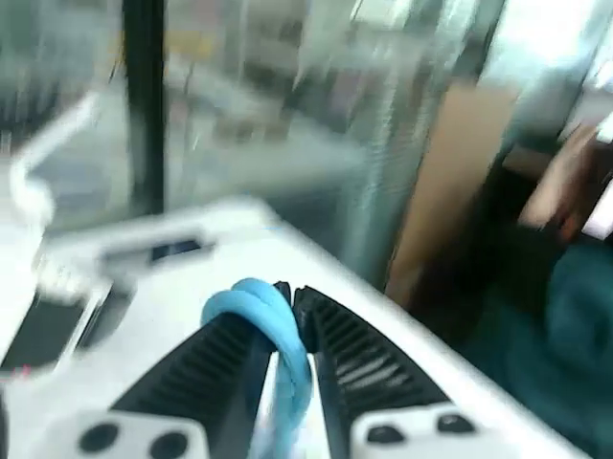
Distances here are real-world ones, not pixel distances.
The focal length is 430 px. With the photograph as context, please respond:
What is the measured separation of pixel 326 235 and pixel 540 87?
36.57 inches

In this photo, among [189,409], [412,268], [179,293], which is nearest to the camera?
[189,409]

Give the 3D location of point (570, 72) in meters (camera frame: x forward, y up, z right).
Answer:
(1.532, 0.559, 0.901)

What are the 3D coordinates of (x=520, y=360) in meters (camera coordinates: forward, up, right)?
(0.809, -0.245, 0.382)

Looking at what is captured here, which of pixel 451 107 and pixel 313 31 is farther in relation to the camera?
pixel 451 107

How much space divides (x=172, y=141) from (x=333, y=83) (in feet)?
1.14

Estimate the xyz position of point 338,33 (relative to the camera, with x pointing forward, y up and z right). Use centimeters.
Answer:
(81.8, 37.0, 4.3)

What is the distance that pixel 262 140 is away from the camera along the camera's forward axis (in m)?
0.84

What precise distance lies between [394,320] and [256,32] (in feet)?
1.69

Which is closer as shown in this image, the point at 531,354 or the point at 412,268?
the point at 531,354

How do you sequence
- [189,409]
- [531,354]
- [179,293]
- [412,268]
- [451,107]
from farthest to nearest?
[412,268] > [451,107] > [531,354] > [179,293] > [189,409]

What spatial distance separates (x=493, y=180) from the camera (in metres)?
1.52

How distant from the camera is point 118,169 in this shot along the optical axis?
0.70 m

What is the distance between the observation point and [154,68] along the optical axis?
62.6cm

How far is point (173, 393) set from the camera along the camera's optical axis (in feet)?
0.30

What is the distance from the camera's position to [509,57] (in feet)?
4.01

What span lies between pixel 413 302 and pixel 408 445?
1.56 meters

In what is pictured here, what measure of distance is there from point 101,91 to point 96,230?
0.23 m

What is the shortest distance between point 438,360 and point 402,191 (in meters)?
0.69

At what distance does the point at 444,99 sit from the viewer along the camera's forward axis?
1093mm

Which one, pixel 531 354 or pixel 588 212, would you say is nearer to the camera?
pixel 531 354

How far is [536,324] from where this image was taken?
793 mm

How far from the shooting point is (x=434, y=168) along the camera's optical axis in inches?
47.97
